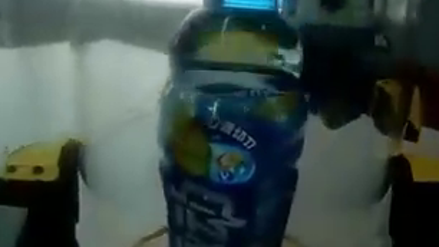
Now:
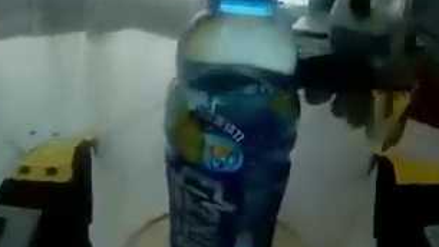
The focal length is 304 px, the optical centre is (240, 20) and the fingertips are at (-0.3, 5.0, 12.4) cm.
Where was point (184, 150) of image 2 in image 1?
[184, 162]
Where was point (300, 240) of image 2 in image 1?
out of view
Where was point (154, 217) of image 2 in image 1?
[145, 235]
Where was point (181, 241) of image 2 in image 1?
out of view
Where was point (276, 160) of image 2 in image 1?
[286, 167]
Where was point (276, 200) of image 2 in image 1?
[284, 211]
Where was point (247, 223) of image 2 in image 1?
[257, 237]
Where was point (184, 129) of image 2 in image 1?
[185, 139]
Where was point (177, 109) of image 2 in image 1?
[173, 117]
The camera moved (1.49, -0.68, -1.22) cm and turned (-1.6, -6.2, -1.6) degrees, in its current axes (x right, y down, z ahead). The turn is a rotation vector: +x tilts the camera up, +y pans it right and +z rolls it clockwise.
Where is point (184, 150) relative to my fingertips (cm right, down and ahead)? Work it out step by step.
In image 1: (184, 162)
Lens distortion: significant, but it mostly cancels in the depth
Without the rotation = (184, 162) rotated by (1.6, 6.2, 1.6) degrees = (214, 149)
Disparity in x = 214 - 184 = 30 px
Pixels from centre = 214 - 240 = -26 px
Depth = (focal length * move right - pixels from centre * move ahead) / disparity = (304 * 1.49 - (-26) * (-1.22)) / 30 = (452.96 - 31.72) / 30 = 421.24 / 30 = 14.0 cm
Right of the camera: about -2.8 cm
Down from the camera: about 6.5 cm
From the fingertips = (right, down, depth) - fingertips = (-2.8, 6.5, 14.0) - (-0.3, 5.0, 12.4) = (-2.5, 1.5, 1.6) cm
Between the fingers? no
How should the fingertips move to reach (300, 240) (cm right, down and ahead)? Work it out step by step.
In image 1: out of view, so can't triangulate
Estimated depth: about 20.7 cm
Right of the camera: about 5.1 cm
Down from the camera: about 18.9 cm
From the fingertips = (right, down, depth) - fingertips = (5.1, 18.9, 20.7) - (-0.3, 5.0, 12.4) = (5.4, 13.9, 8.3) cm
Between the fingers? no
